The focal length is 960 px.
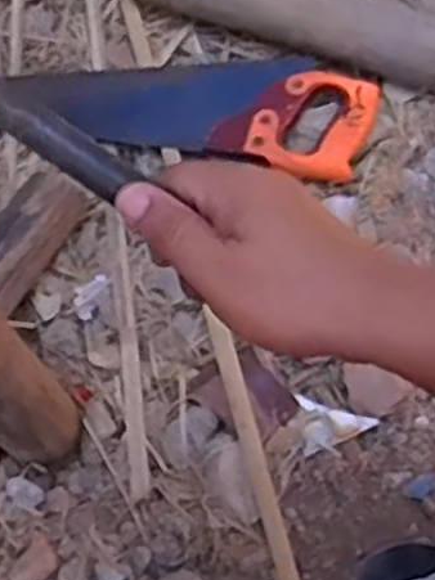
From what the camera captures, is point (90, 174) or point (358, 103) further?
point (358, 103)

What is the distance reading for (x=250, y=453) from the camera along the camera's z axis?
0.847m

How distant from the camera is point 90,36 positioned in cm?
104.1

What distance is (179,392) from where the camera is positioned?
88.2 cm

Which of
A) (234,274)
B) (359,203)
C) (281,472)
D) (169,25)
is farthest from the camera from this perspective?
(169,25)

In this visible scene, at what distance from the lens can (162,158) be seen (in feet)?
3.171

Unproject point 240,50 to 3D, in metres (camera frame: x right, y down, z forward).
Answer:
(0.024, -0.256, 1.025)

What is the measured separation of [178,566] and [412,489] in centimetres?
21.6

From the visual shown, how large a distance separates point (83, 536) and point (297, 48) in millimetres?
530

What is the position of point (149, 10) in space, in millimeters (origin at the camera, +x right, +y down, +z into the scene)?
(-73, -303, 1041)

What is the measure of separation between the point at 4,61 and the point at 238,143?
29.0 centimetres

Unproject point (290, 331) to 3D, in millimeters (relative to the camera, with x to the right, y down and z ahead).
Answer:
(30, 17, 399)

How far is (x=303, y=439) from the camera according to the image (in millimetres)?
859

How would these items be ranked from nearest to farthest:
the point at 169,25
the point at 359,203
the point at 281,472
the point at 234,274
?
the point at 234,274 < the point at 281,472 < the point at 359,203 < the point at 169,25

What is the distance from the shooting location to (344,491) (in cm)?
85.3

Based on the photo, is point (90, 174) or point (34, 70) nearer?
point (90, 174)

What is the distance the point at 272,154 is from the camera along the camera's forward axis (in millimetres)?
936

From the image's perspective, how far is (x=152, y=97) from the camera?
989 mm

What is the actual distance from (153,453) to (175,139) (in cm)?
31.3

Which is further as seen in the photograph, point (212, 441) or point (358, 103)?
point (358, 103)

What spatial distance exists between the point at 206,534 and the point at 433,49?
20.20 inches

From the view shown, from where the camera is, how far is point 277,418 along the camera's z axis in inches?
33.77
